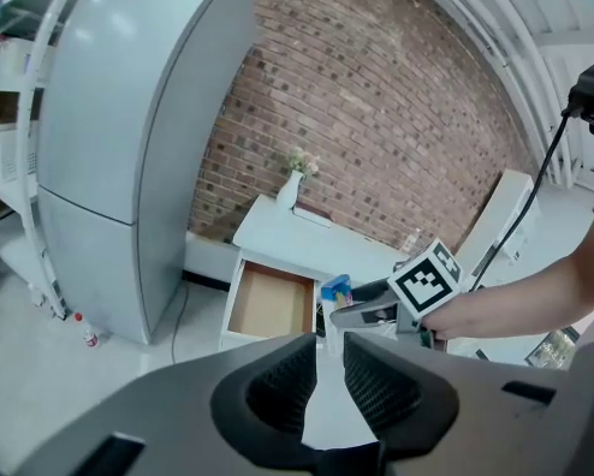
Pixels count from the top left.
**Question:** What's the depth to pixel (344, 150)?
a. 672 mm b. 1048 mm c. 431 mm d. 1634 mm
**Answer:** b

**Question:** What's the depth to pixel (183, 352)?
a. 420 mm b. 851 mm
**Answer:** b

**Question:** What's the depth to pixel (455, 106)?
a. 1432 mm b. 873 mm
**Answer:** b

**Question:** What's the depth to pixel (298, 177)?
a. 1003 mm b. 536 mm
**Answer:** a

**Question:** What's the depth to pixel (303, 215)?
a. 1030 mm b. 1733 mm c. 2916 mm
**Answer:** a

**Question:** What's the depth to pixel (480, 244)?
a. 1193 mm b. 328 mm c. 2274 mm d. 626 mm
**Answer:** a

